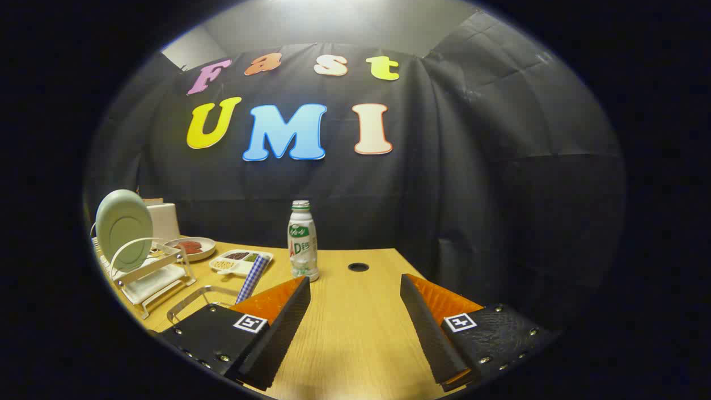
far object the spot at pixel [495, 291] vs the white drink bottle at [303, 241]	The spot at pixel [495, 291]
shallower of the spot at pixel [218, 231] and the wooden table at [354, 329]	The wooden table at [354, 329]
larger camera distance the white divided tray at [239, 260] or the blue-and-white checked handle at [253, 279]	The white divided tray
lens-to-spot at pixel [394, 219] distance	756mm
the spot at pixel [282, 311] range from camera	84mm
